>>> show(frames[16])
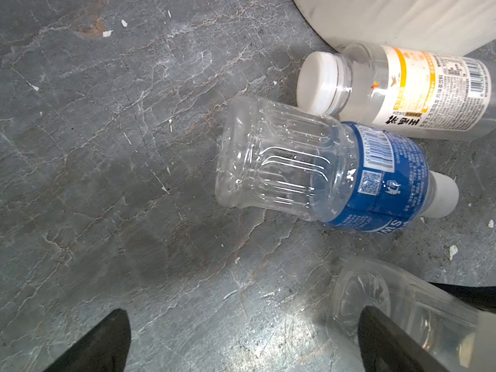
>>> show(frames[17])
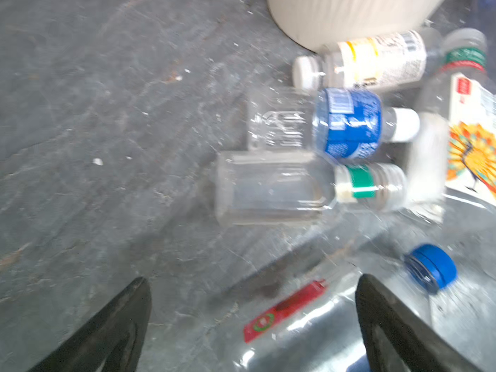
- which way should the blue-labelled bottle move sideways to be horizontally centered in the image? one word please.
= left
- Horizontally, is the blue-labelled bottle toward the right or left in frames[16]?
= right
